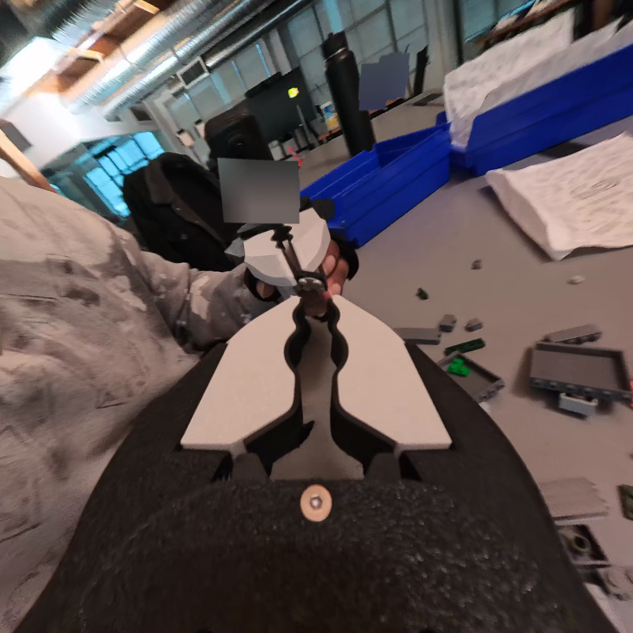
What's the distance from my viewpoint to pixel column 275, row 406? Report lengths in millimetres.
72 mm
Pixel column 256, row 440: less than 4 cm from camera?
No
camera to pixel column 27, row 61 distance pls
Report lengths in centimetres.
272.6 cm
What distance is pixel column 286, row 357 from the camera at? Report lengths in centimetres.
8.8 cm
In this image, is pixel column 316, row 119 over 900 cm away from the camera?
No
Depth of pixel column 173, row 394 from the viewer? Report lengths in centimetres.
7.5 cm
